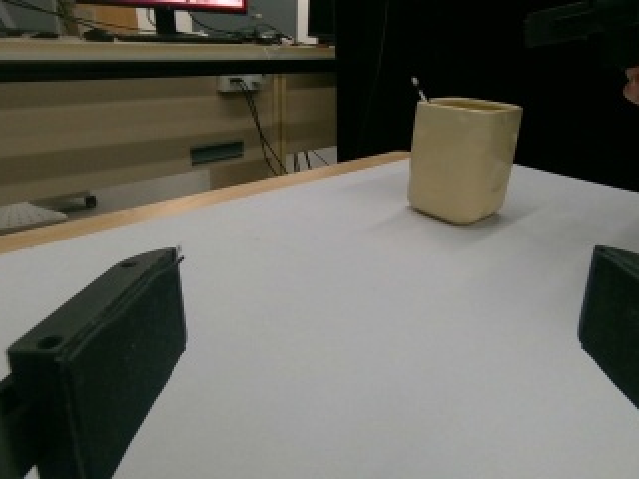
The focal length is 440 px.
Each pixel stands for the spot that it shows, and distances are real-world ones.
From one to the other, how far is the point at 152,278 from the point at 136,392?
0.067 feet

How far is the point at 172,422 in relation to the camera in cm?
20.2

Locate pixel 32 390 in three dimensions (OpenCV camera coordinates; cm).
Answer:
(-3.8, 2.0, 5.9)

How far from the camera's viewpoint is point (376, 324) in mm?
273

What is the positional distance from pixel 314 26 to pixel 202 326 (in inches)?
70.50

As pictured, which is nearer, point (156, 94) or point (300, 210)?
point (300, 210)

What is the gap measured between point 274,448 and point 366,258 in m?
0.189

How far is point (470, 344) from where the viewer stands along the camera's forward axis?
0.841 ft

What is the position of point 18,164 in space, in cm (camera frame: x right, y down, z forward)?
(-83.0, -20.7, 121.8)

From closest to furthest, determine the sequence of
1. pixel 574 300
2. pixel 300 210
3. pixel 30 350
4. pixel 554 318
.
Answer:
pixel 30 350
pixel 554 318
pixel 574 300
pixel 300 210

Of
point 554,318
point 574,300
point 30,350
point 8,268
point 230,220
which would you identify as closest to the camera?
point 30,350

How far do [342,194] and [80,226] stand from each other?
0.901 feet

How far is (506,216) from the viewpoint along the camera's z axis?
445 millimetres

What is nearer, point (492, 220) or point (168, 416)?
point (168, 416)

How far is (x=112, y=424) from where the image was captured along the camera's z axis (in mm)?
69

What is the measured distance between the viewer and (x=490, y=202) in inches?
16.48

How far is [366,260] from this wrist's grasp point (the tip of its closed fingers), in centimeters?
23.9

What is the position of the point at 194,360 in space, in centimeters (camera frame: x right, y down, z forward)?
(-6.8, 6.6, 24.0)

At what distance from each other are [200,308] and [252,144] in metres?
1.458

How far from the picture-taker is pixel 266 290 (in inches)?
12.04

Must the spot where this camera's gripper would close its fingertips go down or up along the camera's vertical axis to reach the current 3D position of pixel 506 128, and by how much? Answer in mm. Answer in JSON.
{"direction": "up", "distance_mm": 109}

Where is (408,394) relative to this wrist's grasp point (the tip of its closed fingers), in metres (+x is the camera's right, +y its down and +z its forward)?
(0.032, 0.072, 0.106)

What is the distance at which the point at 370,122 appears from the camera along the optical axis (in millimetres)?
1434

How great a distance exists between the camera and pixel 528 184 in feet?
1.790

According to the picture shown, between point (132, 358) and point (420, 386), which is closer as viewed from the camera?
point (132, 358)

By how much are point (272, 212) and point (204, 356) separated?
0.215 m

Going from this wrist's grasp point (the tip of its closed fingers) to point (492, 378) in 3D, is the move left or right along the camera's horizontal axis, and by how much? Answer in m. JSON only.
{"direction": "right", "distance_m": 0.080}
